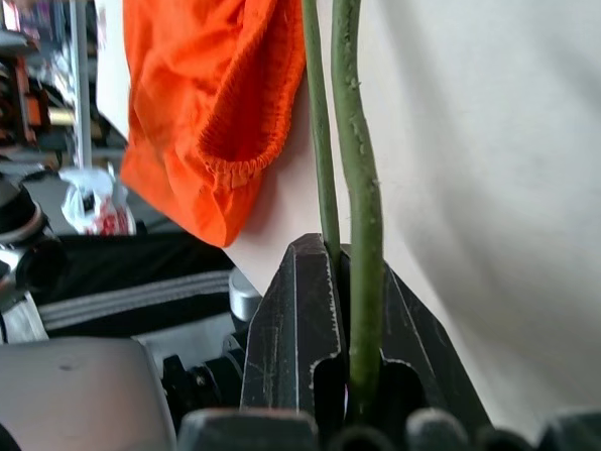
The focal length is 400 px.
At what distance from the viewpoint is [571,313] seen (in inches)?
3.50

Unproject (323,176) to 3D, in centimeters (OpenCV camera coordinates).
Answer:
(0.5, -1.2, 9.3)

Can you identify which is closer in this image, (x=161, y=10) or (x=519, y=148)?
(x=519, y=148)

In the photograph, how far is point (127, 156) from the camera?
0.37m

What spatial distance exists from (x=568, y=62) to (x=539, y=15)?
0.52 inches

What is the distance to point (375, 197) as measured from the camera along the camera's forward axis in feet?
0.20

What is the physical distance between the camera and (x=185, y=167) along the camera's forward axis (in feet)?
0.80

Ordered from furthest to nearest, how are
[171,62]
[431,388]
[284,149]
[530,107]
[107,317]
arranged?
[107,317], [171,62], [284,149], [530,107], [431,388]

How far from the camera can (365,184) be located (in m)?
0.06

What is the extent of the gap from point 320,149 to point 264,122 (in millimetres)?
98

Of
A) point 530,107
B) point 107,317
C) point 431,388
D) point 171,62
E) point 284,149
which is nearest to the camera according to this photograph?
point 431,388

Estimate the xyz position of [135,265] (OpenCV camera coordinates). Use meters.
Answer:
(-0.369, 0.090, 0.888)

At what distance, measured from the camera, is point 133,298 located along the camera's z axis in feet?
2.81

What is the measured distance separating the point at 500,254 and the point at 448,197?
0.02 m

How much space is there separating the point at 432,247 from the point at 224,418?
90 millimetres

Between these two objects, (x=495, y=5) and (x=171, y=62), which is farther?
(x=171, y=62)

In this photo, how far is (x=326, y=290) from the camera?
2.71 inches

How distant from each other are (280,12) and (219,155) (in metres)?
0.07

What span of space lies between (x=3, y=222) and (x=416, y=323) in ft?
1.35

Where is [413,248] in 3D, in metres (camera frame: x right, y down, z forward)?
(0.036, 0.007, 0.126)

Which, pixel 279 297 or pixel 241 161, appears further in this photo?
pixel 241 161

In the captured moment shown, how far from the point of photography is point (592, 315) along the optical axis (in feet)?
0.28

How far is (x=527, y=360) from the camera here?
0.10 m
